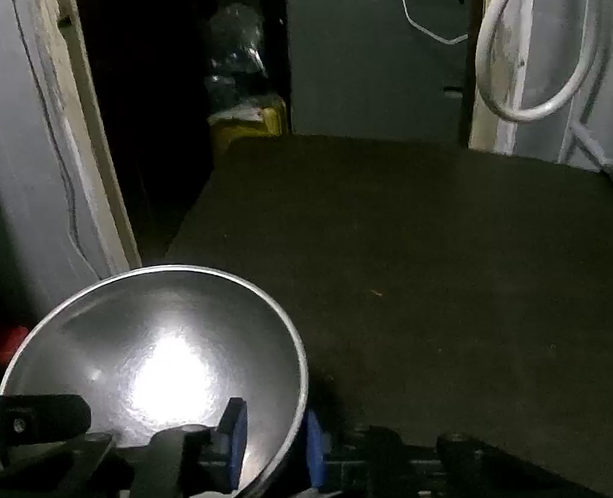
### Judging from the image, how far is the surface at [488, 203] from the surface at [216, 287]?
It's about 25.5 centimeters.

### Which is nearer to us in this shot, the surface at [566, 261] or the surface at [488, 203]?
the surface at [566, 261]

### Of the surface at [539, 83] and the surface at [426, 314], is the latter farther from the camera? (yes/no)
No.

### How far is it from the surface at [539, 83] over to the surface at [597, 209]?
Approximately 34.0 centimeters.

